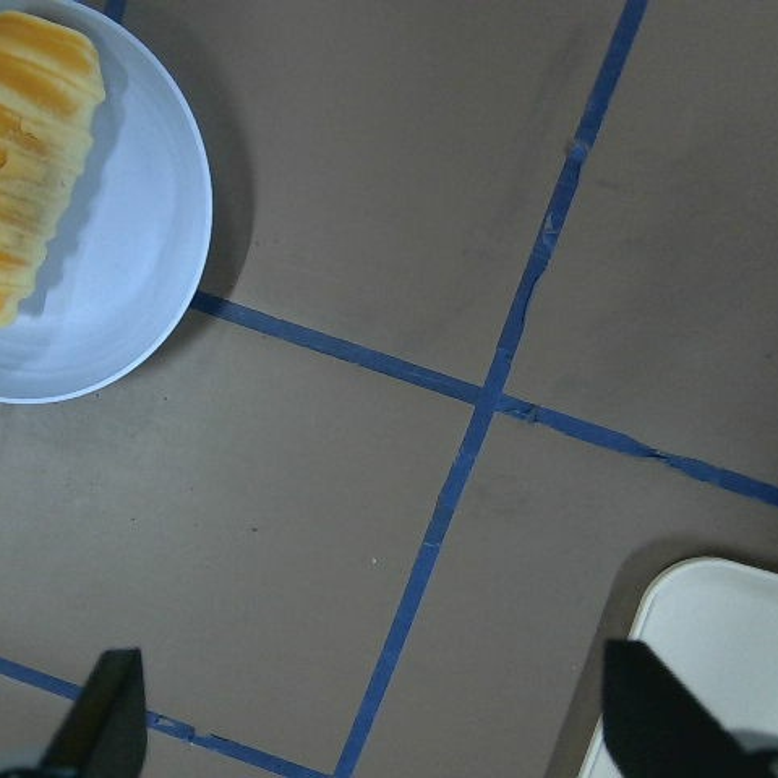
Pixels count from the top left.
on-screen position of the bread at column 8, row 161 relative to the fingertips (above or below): above
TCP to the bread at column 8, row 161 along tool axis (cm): 20
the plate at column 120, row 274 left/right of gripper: left
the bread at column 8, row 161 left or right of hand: left
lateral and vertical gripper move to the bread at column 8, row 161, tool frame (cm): left: 15; up: 14
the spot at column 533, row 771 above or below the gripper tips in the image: below
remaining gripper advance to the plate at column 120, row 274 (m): 0.24
